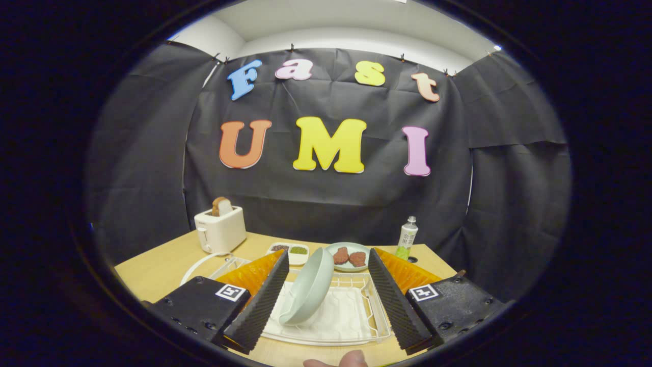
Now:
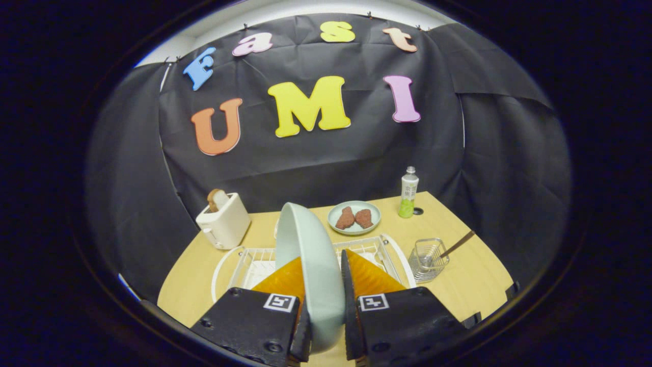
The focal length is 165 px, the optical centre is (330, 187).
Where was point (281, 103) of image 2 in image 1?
[305, 136]
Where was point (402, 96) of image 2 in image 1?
[416, 148]
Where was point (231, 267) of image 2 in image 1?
[212, 268]
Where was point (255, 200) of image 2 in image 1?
[256, 220]
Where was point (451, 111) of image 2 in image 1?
[460, 167]
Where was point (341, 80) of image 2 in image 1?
[363, 125]
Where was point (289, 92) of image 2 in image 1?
[314, 127]
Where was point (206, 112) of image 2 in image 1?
[236, 124]
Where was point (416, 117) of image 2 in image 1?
[426, 171]
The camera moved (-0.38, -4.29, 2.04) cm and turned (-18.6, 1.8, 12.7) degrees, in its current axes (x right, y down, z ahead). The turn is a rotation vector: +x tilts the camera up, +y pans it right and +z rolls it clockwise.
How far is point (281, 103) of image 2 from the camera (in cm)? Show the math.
Match in image 1: (305, 136)
Lens distortion: too large to triangulate
Estimated depth ≈ 63.6 cm
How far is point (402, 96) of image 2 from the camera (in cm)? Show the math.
Match in image 1: (416, 148)
Lens distortion: too large to triangulate
Estimated depth ≈ 63.2 cm
